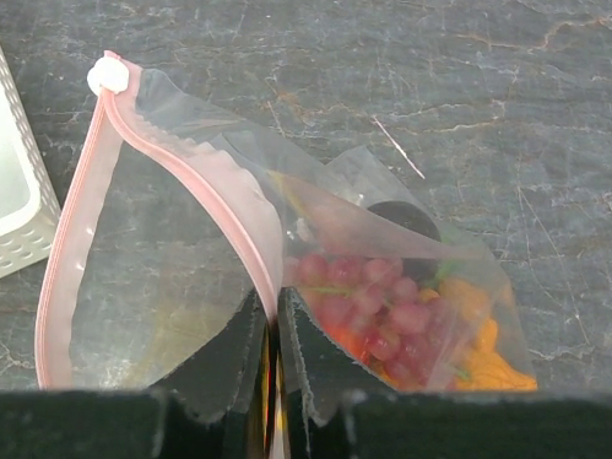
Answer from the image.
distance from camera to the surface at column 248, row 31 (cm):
48
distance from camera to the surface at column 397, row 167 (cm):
43
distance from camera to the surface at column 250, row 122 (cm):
44
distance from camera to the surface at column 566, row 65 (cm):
48
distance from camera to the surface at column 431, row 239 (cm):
41
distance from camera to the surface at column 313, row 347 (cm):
10
